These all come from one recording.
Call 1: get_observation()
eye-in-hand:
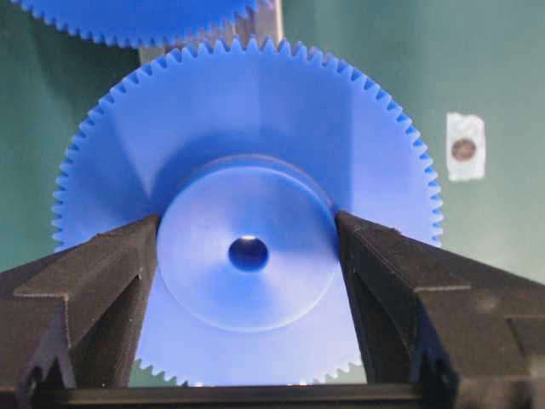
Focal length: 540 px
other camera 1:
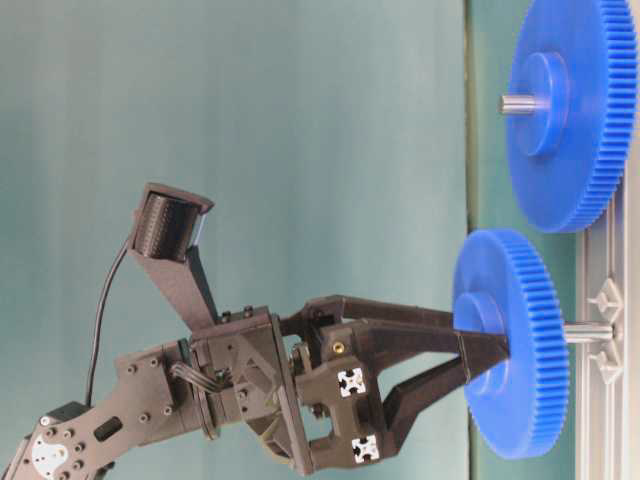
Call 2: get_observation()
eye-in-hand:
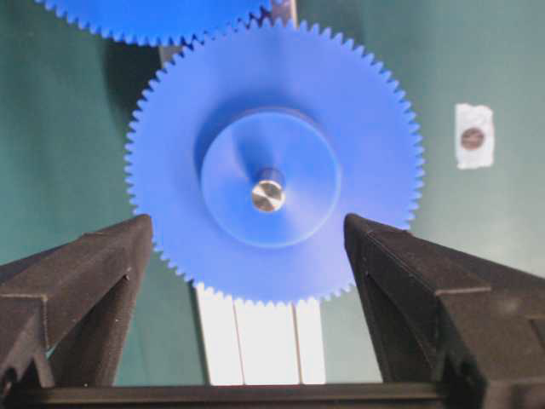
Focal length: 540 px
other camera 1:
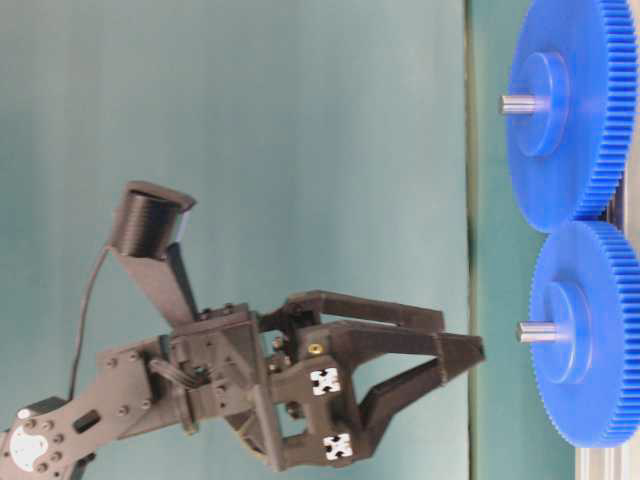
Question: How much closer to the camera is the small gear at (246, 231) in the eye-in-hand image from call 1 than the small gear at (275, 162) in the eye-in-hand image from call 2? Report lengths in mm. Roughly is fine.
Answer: 68

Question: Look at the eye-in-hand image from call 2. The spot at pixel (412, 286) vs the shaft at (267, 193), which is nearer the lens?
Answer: spot at pixel (412, 286)

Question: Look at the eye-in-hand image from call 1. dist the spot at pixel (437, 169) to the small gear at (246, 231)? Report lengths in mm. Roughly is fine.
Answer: 146

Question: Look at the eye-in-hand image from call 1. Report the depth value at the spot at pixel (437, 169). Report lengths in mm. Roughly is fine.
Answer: 260

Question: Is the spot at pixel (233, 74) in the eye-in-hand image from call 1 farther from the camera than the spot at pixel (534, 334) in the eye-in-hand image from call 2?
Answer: Yes.

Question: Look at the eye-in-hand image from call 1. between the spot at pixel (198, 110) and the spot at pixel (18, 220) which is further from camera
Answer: spot at pixel (18, 220)

